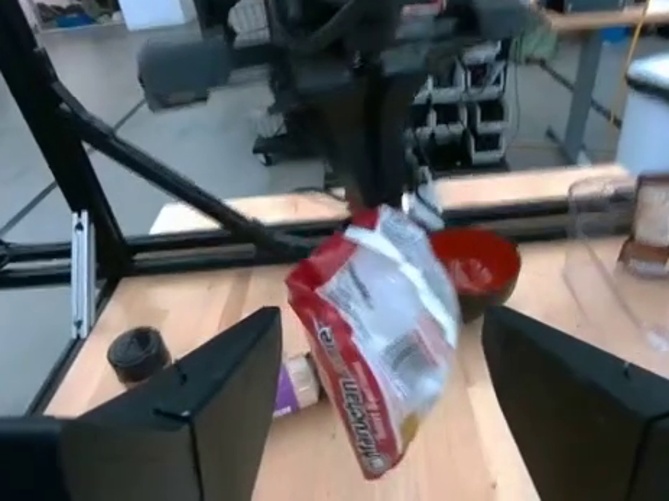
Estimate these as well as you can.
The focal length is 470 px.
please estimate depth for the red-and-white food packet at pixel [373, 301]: 205 millimeters
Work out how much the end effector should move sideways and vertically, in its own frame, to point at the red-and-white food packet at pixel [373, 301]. right: 6 millimeters and down: 40 millimeters
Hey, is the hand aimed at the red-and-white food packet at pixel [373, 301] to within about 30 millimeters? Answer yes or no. no
